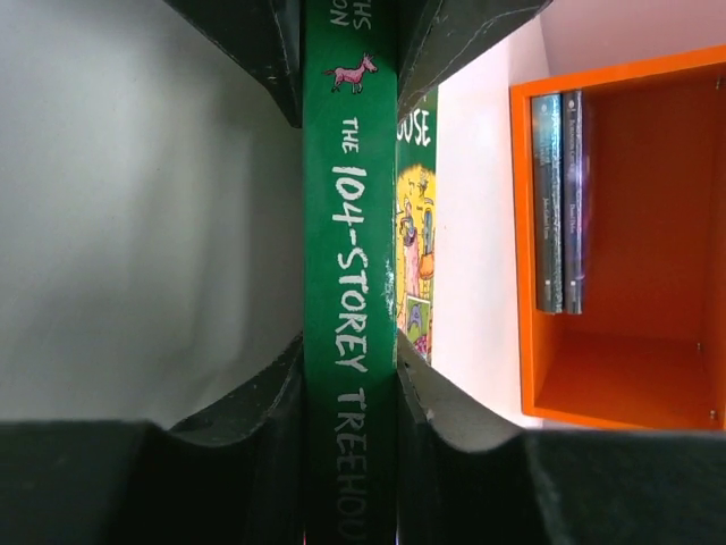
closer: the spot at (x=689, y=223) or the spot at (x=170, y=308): the spot at (x=170, y=308)
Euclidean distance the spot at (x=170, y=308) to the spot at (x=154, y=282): 9 millimetres
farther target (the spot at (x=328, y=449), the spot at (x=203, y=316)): the spot at (x=203, y=316)
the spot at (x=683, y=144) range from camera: 523 millimetres
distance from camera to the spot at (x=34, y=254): 98 millimetres
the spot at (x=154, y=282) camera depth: 123 millimetres
